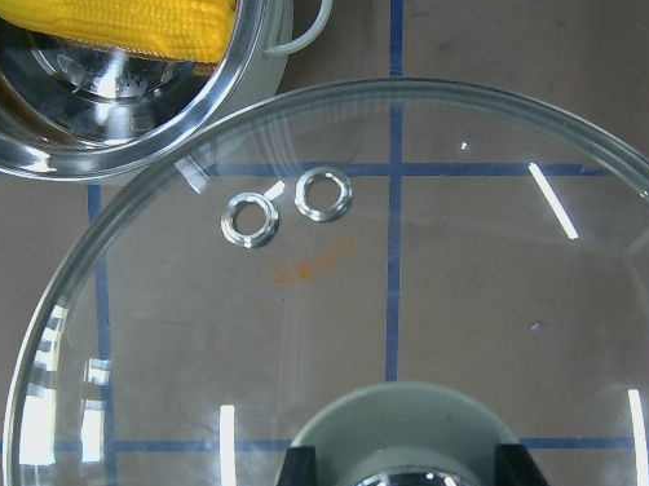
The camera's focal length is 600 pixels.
In this photo, does pixel (617, 241) lie less than 200mm from the point the shot was taken from? Write 1 for yes and 0 for no. Answer: 0
Guess how far pixel (525, 476) is from the lens. Answer: 133mm.
How far back from pixel (129, 207) is pixel (568, 361) along the optical axis? Answer: 276mm.
How far from the camera would you say pixel (313, 261) is? Answer: 447mm.
Could you estimate how far pixel (85, 82) is from the camera? Answer: 443mm.
What's the depth of pixel (294, 195) in this frame? Answer: 238mm.
